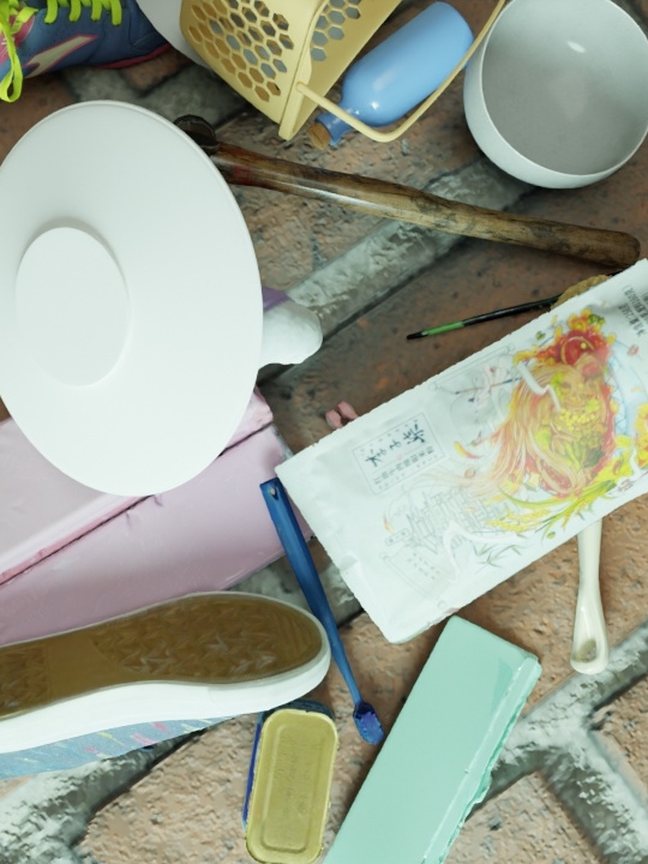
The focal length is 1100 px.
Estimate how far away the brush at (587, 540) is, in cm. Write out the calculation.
Edge pixels: (582, 281), (580, 673)
Real size parallel to the image plane ≈ 26.8 cm
Apparent size = √((582 − 580)² + (673 − 281)²) = 392 px
Depth = focal length × real size / apparent size = 1100 × 26.8 / 392 = 75.2 cm
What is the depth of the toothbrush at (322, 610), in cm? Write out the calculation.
Edge pixels: (269, 481), (375, 745)
Real size parallel to the image plane ≈ 18.7 cm
Apparent size = √((375 − 269)² + (745 − 481)²) = 284 px
Depth = focal length × real size / apparent size = 1100 × 18.7 / 284 = 72.4 cm
